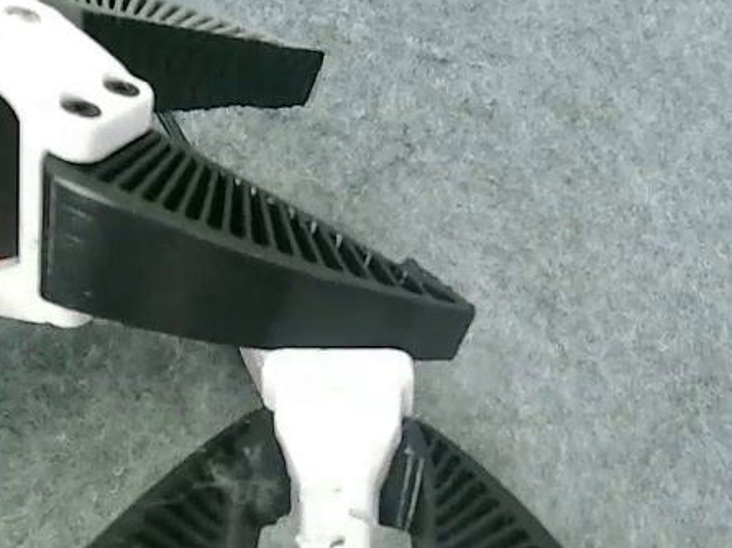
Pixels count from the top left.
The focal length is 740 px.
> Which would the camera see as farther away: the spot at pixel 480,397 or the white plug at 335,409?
the spot at pixel 480,397
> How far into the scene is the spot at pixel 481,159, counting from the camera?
338 mm
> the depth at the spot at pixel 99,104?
111 mm
